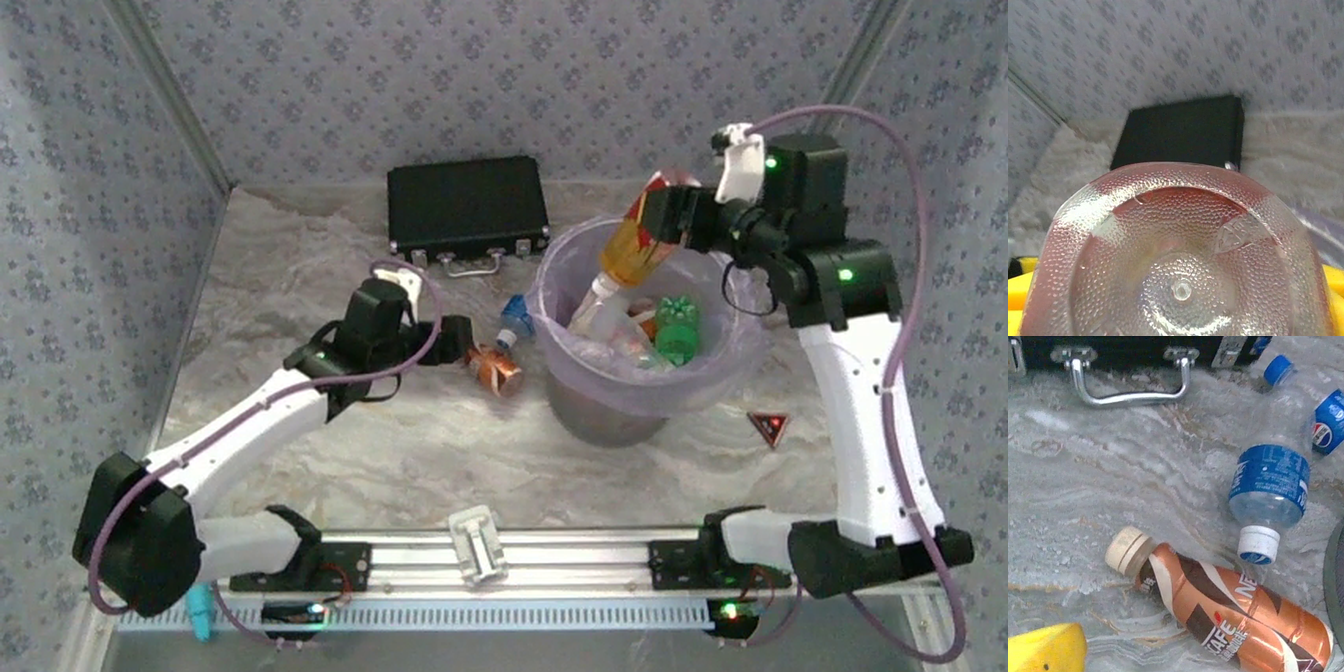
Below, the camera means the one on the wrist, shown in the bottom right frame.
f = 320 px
(1) Determine the lateral and vertical displacement of the end effector required to align it with the blue cap at <1278, 370> in the gripper's own frame. [centimetres]
Solution: 5.5 cm to the right / 6.7 cm up
(2) Tell me the sideways distance I'd have to cover to line up with the cream cap at <1127, 551>. [centimetres]
Solution: 6.6 cm to the left
(3) With 6 cm more along my pointing direction, would I still be short of the cream cap at <1127, 551>? (yes/no)
Solution: Yes
